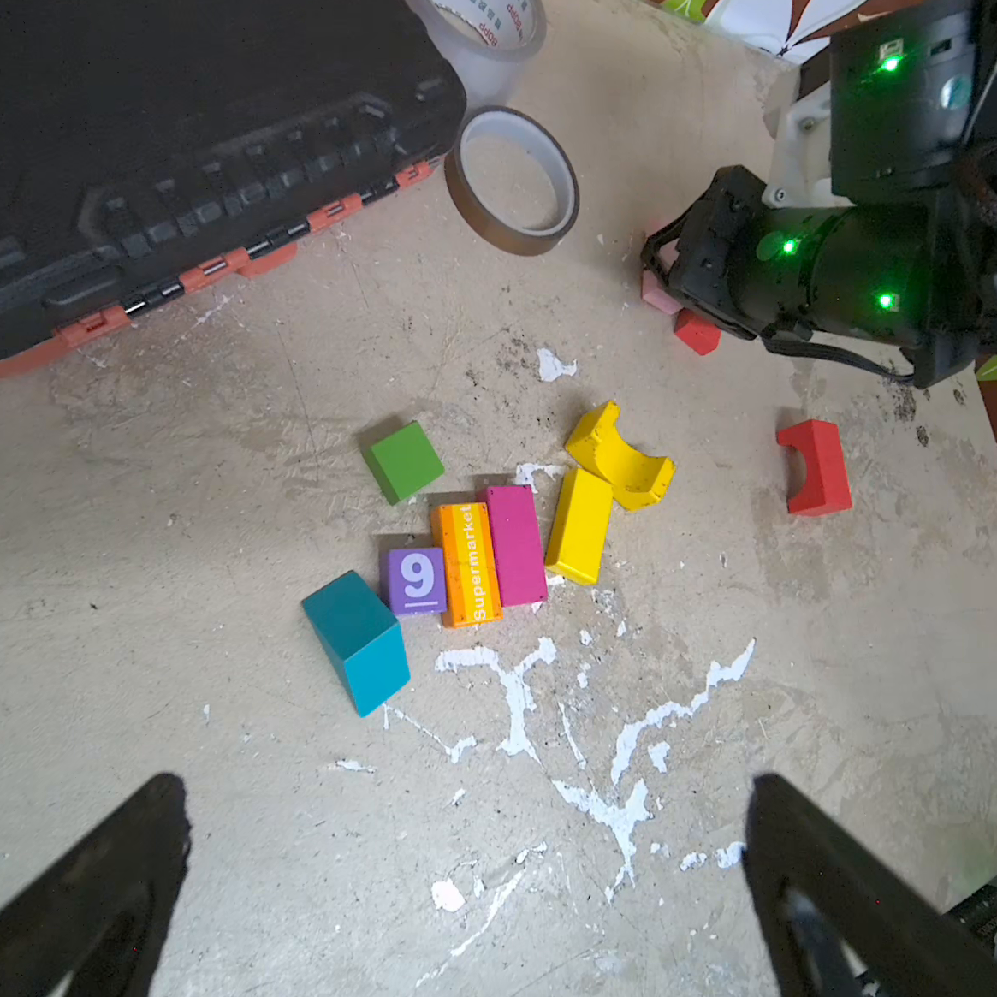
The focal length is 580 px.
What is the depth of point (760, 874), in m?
0.091
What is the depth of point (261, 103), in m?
0.253
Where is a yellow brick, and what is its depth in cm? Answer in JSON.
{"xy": [587, 495], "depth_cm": 33.8}
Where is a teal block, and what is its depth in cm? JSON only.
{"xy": [353, 624], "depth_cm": 25.9}
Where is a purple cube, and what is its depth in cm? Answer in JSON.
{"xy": [416, 581], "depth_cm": 28.0}
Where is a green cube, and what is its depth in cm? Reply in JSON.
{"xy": [405, 463], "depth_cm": 29.3}
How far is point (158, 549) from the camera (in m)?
0.250
